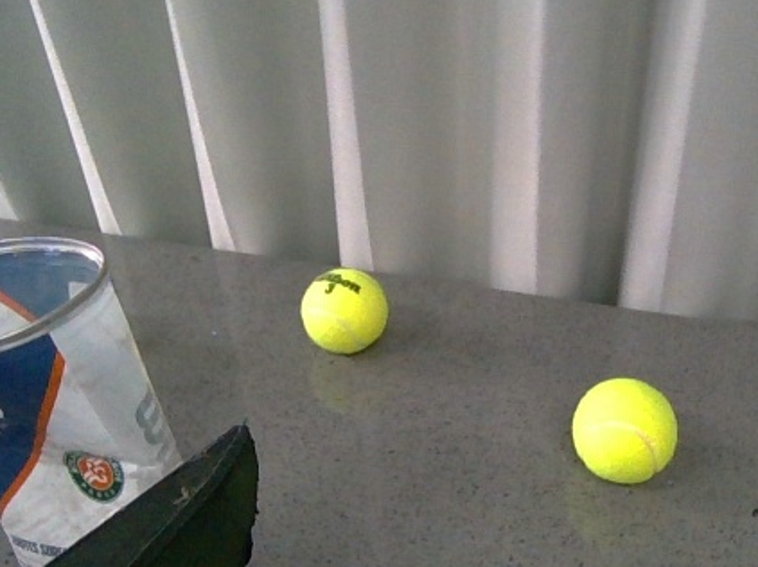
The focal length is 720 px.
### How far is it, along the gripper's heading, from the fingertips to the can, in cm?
14.1 cm

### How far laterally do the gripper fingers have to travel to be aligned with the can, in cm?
18.1 cm left

